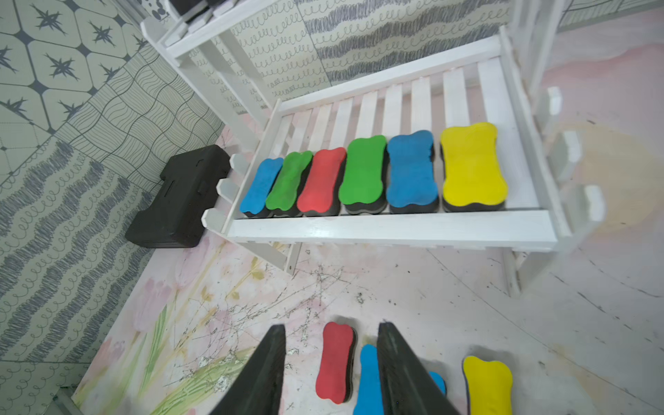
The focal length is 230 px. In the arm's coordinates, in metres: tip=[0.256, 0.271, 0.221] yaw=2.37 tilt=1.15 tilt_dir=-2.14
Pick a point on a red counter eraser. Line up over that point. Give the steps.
Red counter eraser: at (336, 363)
Spot straight below the gripper: (410, 370)
Offset right in the picture: about -0.077 m
Offset up in the picture: about 0.006 m
Picture right, in the arm's axes = (cos(yaw), sin(yaw)) = (cos(2.37), sin(2.37)) = (-0.717, 0.697)
Picture up, in the arm's axes = (-sin(yaw), cos(yaw)) = (-0.697, -0.717)
Move = offset right * picture right + offset up * picture up = -0.077 * (-0.717, 0.697) + 0.006 * (-0.697, -0.717) = (0.051, -0.058) m
New position = tip + move = (0.256, 0.271) + (0.051, -0.058) = (0.307, 0.213) m
Length of the move = sqrt(0.051^2 + (-0.058)^2) = 0.077 m
Already lined up (within 0.02 m)? 0.077 >= 0.02, so no
